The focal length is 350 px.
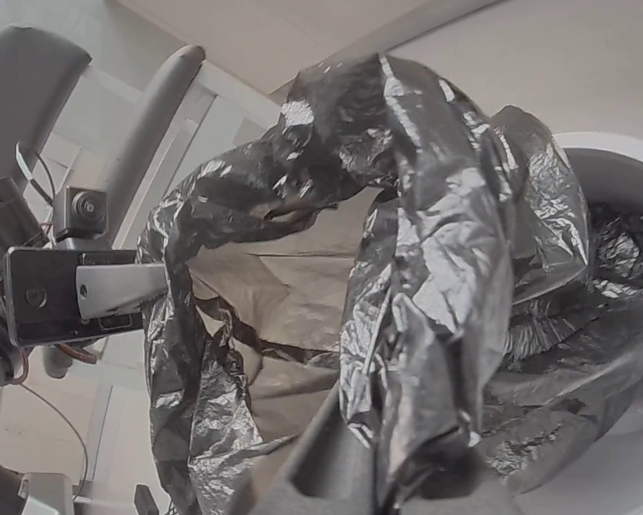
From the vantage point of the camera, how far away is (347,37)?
0.786 meters

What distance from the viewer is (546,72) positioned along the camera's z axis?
17.35 inches

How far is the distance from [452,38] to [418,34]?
0.145 meters

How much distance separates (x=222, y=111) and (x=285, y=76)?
33.08 inches

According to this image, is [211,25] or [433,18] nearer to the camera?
[433,18]

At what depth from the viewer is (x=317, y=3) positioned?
0.693 meters

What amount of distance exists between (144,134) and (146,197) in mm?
66

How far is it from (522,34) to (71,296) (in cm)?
74.2

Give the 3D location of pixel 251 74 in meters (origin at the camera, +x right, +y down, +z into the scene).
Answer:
(-0.262, -0.625, 1.112)

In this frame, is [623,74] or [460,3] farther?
[460,3]

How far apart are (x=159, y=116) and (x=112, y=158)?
6.3 centimetres

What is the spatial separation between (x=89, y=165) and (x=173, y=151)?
33.50 inches

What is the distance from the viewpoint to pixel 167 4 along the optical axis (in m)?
0.839

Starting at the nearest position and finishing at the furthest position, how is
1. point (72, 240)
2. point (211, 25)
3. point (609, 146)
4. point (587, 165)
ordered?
point (609, 146) → point (587, 165) → point (72, 240) → point (211, 25)

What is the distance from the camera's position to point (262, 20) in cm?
81.2

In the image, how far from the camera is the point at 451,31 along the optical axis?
668 mm

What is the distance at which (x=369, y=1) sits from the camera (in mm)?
634

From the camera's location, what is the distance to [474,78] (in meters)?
0.574

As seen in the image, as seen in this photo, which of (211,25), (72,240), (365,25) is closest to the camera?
(72,240)

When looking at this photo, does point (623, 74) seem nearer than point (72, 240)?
No

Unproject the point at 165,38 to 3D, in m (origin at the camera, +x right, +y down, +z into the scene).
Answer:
(-0.552, -0.699, 0.989)

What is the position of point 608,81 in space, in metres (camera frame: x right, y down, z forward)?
(0.405, -0.233, 0.350)

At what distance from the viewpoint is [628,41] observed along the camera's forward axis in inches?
12.72
